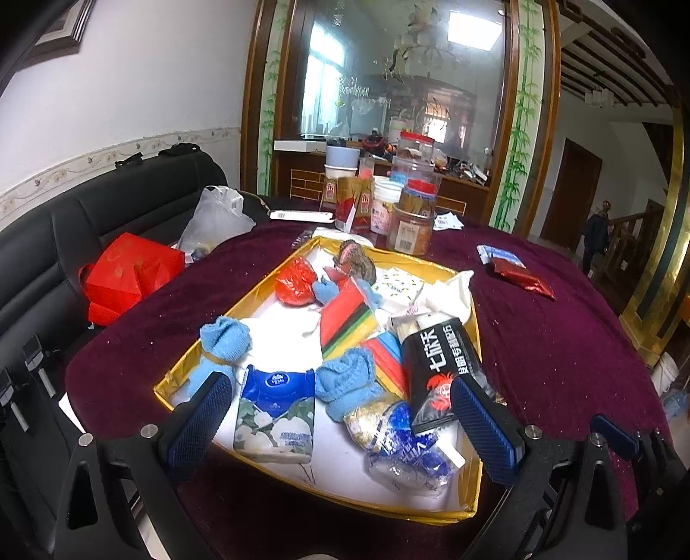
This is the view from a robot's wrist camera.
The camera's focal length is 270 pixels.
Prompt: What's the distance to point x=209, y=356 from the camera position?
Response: 181 millimetres

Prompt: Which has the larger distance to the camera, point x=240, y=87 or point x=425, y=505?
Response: point x=240, y=87

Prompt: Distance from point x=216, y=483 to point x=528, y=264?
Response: 729 millimetres

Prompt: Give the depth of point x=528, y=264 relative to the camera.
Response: 549 millimetres

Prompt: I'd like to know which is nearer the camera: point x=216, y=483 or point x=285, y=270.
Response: point x=216, y=483

